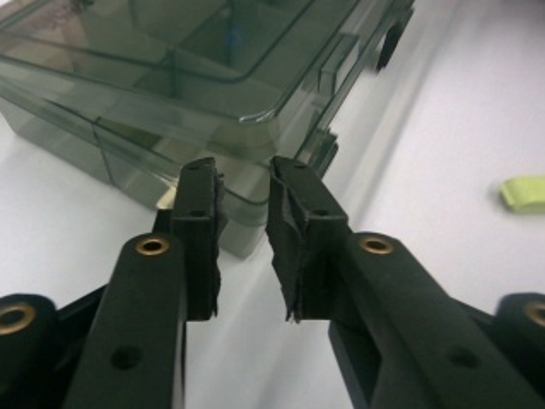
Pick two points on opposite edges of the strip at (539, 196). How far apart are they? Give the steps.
Actual size ≈ 1.7 cm
Opposite edges: (539, 175), (539, 213)
Size in the image = 213 − 175 = 38 px
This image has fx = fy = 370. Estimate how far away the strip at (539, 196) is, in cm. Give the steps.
Depth = focal length × actual size / size in the image = 370 × 1.7 / 38 = 16.6 cm
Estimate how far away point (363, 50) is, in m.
0.153
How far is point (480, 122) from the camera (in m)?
0.195
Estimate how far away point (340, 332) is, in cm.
7.7
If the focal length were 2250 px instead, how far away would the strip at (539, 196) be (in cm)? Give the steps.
Depth = focal length × actual size / size in the image = 2250 × 1.7 / 38 = 100.7 cm
